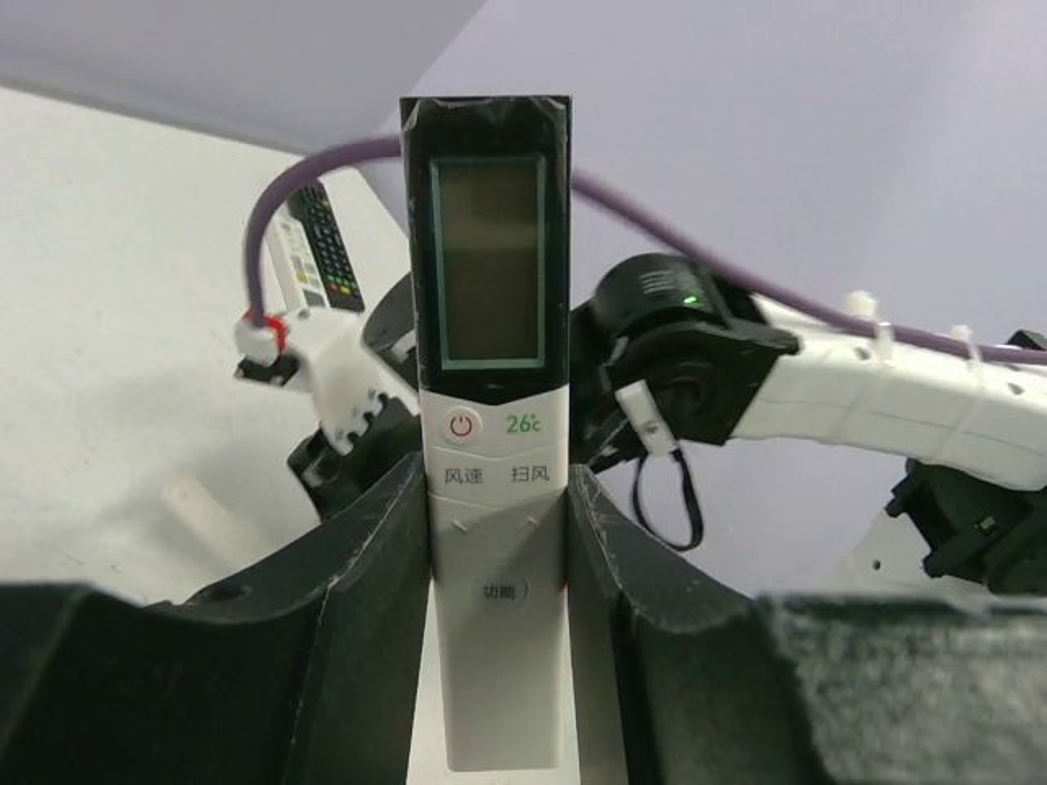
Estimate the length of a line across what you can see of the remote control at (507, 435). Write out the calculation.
Physical span ~ 2.8 cm
Opposite edges: (422, 435), (566, 435)
Span in pixels = 566 - 422 = 144 px
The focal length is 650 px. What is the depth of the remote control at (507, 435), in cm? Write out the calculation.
Distance = focal length * physical span / span in pixels = 650 * 2.8 / 144 = 12.6 cm
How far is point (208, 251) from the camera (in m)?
0.551
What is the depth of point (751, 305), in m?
0.288
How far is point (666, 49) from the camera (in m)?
0.740
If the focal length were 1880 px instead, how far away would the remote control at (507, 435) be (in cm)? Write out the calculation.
Distance = focal length * physical span / span in pixels = 1880 * 2.8 / 144 = 36.6 cm
